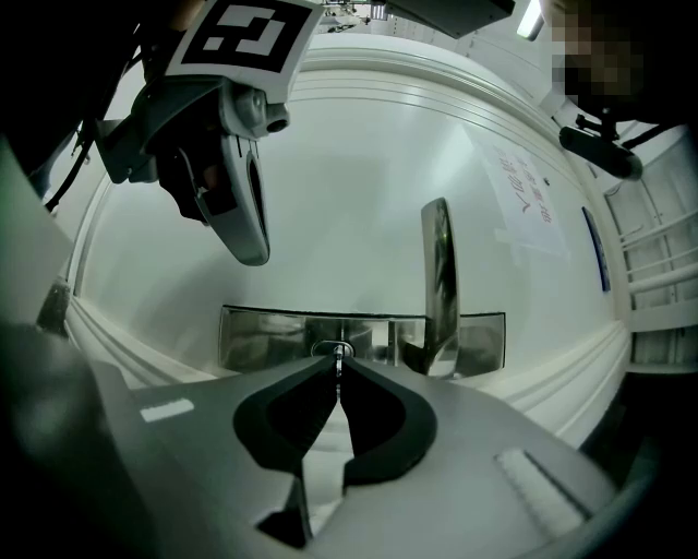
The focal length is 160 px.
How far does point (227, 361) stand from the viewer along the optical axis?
14.3 cm

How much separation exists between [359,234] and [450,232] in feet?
0.323

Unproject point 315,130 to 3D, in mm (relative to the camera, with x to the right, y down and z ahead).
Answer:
(-55, -246, 220)

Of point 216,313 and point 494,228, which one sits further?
point 494,228

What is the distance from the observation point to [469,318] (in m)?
0.158

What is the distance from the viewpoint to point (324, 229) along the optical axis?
18.1cm

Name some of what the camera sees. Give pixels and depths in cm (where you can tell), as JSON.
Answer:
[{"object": "lever handle", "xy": [438, 273], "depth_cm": 10.6}, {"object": "paper notice", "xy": [529, 197]}, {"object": "round lock cylinder", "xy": [326, 347], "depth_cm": 14.5}, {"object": "shiny lock plate", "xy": [262, 339], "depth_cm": 14.7}]

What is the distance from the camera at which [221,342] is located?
0.149m

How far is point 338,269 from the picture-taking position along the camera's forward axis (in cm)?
17.2

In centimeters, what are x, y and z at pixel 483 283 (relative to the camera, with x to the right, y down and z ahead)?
(16.8, 0.9, 17.0)

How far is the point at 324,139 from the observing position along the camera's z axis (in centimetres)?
21.4

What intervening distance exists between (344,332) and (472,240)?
196 millimetres

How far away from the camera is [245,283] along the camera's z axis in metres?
0.167

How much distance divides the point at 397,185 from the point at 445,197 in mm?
70

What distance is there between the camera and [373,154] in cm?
20.7

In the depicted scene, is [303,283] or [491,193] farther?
[491,193]

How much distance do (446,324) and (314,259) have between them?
5.37 inches
